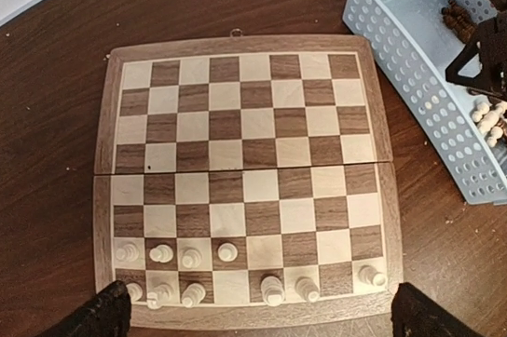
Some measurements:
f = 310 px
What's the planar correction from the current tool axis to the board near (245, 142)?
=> Left by 0.6 inches, down by 1.2 inches.
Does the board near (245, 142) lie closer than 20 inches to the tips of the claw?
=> Yes.
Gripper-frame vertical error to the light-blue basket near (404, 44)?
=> Up by 2.4 inches.
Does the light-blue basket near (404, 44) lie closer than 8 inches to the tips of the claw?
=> No.
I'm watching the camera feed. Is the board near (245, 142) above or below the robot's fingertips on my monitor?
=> Above.
